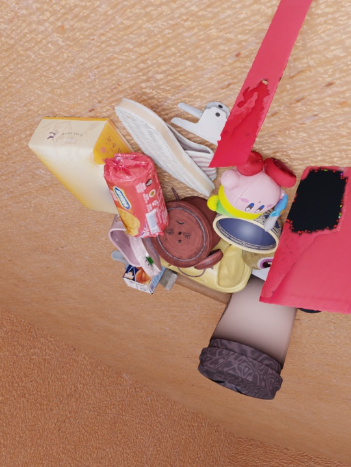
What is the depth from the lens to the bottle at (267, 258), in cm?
101.7
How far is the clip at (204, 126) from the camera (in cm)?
80.1
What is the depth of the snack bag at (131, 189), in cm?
92.7
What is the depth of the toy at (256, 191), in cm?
85.1
